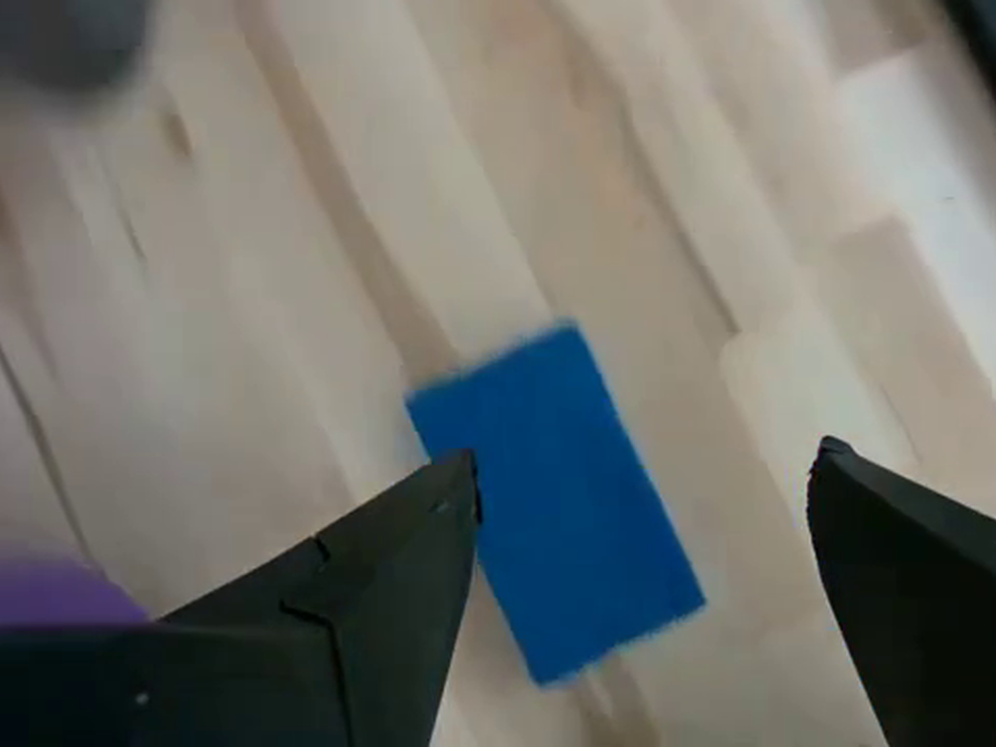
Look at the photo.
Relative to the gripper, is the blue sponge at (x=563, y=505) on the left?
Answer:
yep
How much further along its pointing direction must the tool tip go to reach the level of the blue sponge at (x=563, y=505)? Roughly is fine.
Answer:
around 10cm
